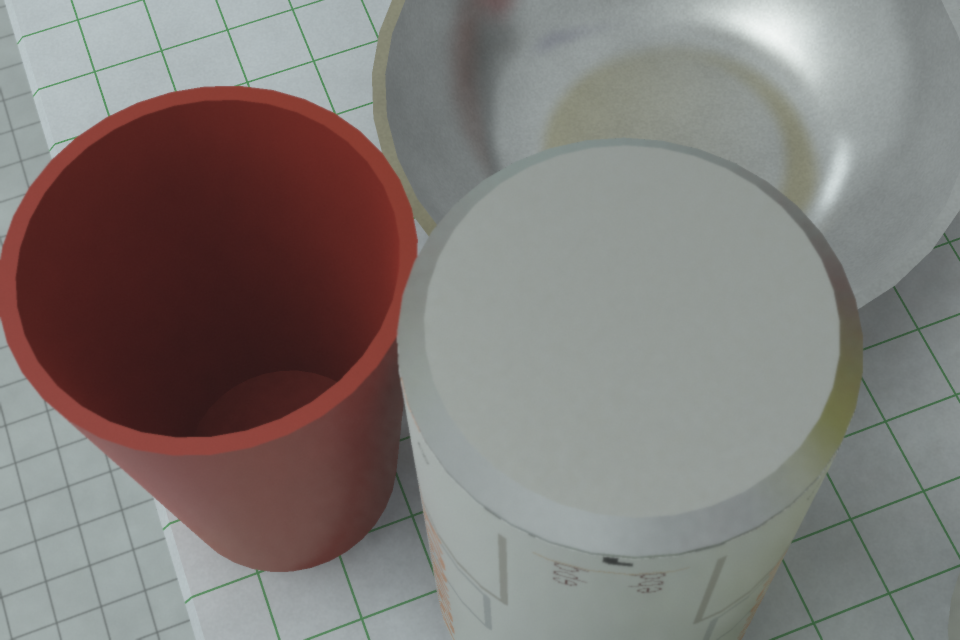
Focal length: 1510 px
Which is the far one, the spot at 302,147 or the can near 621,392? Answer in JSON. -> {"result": "spot at 302,147"}
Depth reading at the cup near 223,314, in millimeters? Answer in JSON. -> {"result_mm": 316}
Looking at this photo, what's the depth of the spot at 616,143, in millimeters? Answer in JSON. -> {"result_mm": 226}
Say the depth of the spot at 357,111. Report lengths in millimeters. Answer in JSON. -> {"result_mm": 375}
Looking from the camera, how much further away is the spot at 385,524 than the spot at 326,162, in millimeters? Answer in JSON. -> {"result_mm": 58}
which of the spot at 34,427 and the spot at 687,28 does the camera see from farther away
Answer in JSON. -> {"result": "spot at 34,427"}
